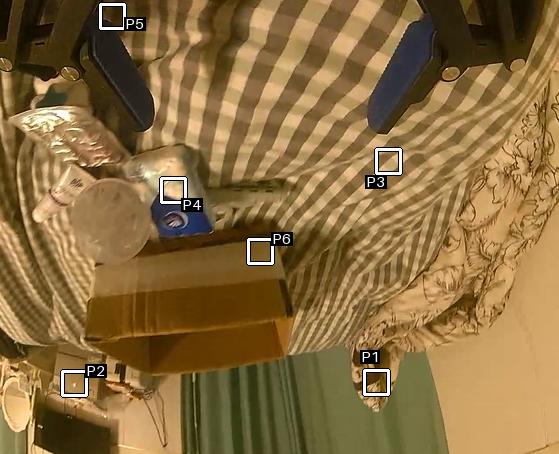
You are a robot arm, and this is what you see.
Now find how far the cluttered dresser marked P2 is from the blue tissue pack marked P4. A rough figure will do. 2.04 metres.
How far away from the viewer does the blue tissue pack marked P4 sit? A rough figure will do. 0.18 metres.
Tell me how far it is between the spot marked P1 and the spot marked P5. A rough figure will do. 0.68 metres.
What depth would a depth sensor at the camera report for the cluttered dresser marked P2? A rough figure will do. 1.23 metres.
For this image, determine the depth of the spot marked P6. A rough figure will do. 0.28 metres.
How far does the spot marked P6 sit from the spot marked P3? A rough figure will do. 0.15 metres.
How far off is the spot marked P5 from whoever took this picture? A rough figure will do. 0.11 metres.
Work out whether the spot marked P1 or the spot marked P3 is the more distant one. The spot marked P1.
